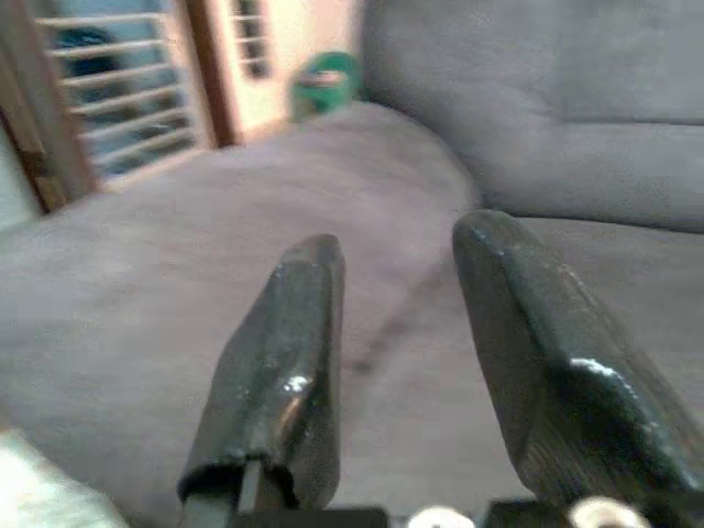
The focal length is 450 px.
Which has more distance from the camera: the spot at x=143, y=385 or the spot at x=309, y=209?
the spot at x=309, y=209
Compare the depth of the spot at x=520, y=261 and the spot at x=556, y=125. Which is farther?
the spot at x=556, y=125
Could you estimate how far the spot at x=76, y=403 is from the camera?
22.7 cm
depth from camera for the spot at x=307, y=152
47.4 cm
